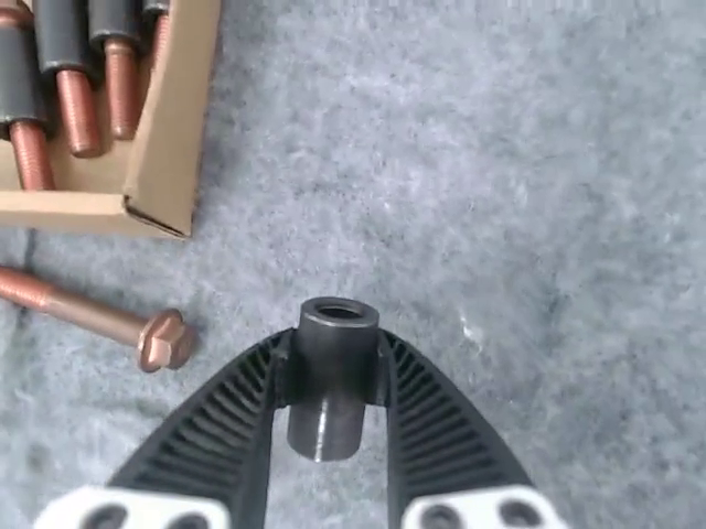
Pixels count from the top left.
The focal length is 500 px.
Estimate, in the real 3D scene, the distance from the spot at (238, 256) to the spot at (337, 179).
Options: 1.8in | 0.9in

1.8in

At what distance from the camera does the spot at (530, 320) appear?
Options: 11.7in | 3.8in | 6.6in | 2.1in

6.6in

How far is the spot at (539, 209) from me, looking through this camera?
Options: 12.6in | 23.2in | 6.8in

6.8in

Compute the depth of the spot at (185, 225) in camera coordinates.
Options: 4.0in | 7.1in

7.1in

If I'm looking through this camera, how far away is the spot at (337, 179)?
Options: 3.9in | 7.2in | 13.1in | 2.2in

7.2in

